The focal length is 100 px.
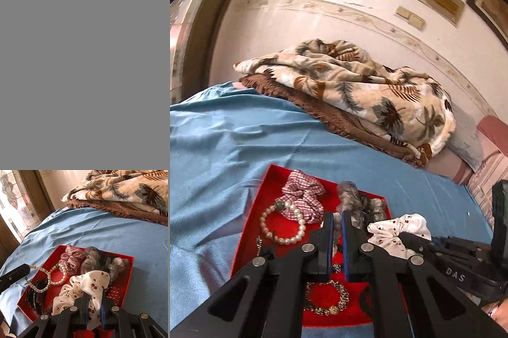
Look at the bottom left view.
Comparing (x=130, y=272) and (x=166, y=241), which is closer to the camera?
(x=130, y=272)

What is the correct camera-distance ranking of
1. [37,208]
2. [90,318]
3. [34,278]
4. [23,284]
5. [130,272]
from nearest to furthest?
[90,318] → [130,272] → [34,278] → [23,284] → [37,208]

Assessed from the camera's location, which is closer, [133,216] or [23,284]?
[23,284]

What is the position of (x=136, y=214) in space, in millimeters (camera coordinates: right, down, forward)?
(242, -199, 378)

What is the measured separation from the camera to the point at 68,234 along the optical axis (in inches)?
16.46

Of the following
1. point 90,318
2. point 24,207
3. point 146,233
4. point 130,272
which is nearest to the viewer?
point 90,318

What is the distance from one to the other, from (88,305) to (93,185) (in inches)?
24.16

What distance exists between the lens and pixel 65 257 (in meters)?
0.272

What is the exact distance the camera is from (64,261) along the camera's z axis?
0.265m

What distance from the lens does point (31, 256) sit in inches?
15.65

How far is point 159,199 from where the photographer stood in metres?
0.250

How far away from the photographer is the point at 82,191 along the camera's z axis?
1.703 ft

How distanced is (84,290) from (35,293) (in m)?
0.165

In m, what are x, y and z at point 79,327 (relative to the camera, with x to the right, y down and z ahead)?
(-0.005, 0.057, 0.059)

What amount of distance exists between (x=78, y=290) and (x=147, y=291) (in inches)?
6.34

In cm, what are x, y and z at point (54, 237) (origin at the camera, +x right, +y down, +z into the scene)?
(-13.4, -7.3, 40.6)

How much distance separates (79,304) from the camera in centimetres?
8.3

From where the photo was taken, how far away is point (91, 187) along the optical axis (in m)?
0.487

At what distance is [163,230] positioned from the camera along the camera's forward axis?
0.945 ft

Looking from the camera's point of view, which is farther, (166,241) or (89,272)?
(166,241)

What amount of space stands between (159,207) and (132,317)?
0.451 m

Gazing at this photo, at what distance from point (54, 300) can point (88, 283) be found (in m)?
0.051

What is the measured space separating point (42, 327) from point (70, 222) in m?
0.520
